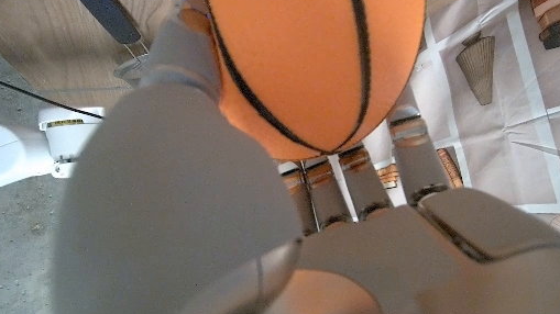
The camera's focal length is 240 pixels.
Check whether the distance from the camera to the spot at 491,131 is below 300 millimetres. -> No.
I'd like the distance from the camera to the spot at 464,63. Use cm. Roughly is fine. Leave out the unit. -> 48
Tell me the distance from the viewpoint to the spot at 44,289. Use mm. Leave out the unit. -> 690
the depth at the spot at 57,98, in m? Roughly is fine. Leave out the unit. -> 0.60
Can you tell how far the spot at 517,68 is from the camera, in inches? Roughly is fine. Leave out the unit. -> 16
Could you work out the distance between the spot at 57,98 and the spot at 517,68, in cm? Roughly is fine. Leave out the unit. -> 94
